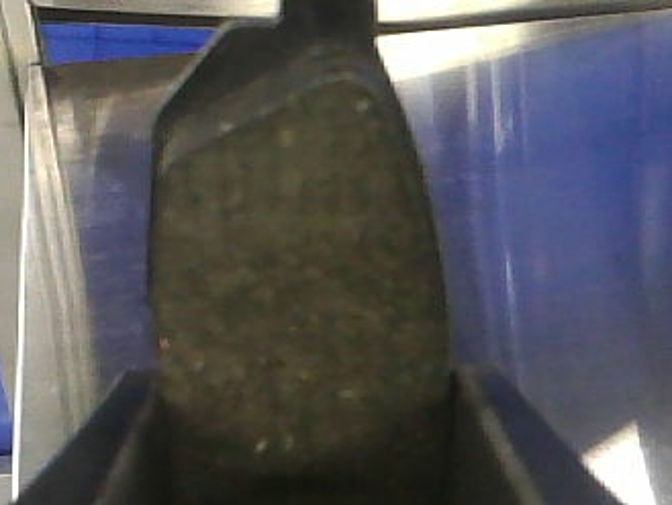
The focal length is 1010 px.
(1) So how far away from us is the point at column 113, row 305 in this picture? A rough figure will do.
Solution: I'd estimate 43 cm.
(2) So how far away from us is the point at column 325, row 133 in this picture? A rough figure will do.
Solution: I'd estimate 10 cm.
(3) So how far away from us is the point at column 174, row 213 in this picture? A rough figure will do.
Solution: I'd estimate 10 cm.
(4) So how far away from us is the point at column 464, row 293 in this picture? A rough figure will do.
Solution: I'd estimate 43 cm.
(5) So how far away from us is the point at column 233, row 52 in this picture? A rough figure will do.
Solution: I'd estimate 11 cm.
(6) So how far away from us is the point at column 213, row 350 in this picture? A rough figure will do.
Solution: I'd estimate 11 cm.
